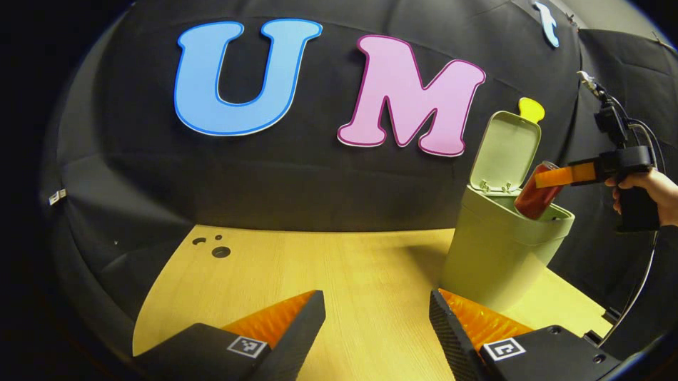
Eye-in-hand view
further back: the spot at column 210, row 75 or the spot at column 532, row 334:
the spot at column 210, row 75
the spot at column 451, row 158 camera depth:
575 mm
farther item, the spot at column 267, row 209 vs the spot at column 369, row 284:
the spot at column 267, row 209
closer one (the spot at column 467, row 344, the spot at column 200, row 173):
the spot at column 467, row 344
